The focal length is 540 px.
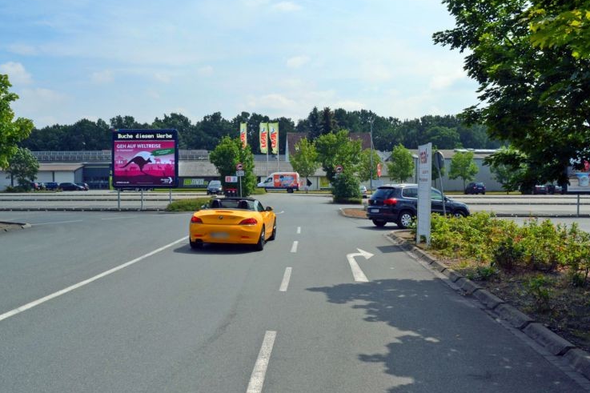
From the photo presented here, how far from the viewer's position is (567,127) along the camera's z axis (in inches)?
362

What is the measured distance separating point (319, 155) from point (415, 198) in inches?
2261

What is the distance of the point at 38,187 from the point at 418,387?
80.4 metres

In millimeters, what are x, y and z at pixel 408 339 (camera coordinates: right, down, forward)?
(1238, 1562, 5919)

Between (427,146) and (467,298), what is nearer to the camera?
(467,298)

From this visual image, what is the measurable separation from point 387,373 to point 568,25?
3728 mm

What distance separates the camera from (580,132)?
30.1ft

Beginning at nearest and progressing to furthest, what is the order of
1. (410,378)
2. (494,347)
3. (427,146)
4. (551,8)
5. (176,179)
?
1. (410,378)
2. (494,347)
3. (551,8)
4. (427,146)
5. (176,179)

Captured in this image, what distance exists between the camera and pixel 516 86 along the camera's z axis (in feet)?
29.5

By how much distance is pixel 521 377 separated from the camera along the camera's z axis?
15.7 feet

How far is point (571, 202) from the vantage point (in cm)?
4477

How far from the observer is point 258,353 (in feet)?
17.4

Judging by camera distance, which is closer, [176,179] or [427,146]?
[427,146]

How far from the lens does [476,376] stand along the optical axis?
4.76 m

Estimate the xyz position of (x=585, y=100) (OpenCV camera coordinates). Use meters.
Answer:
(4.04, -1.34, 7.59)

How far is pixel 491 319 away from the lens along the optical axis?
23.0 ft

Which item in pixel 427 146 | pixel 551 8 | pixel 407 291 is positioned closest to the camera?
pixel 551 8

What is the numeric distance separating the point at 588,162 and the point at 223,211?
26.3ft

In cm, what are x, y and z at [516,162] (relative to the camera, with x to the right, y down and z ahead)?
(407, -63, 1000)

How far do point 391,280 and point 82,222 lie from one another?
1828 cm

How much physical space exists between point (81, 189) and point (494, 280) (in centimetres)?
7643

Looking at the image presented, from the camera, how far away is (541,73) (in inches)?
331

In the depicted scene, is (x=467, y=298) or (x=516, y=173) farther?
(x=516, y=173)
